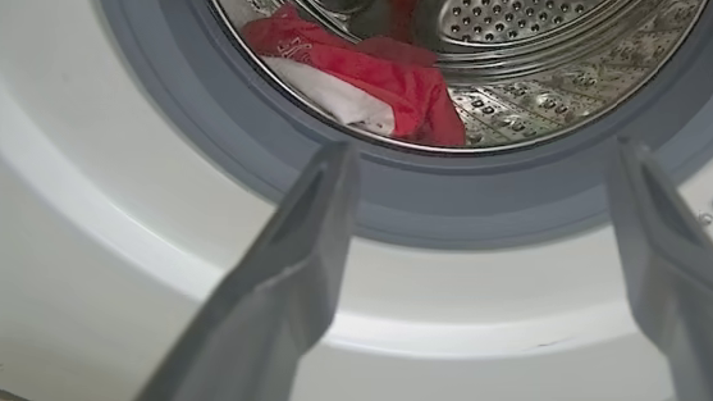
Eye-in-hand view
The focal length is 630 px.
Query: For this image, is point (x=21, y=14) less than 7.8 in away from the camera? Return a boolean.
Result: False
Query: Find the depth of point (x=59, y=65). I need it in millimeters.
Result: I'd say 355 mm.
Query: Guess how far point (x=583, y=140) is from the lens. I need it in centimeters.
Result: Depth: 39.5 cm.
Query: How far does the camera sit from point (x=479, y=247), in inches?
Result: 15.2 in from the camera.
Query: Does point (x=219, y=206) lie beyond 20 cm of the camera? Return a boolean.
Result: True
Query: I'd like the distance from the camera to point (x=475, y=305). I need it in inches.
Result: About 16.8 in from the camera.
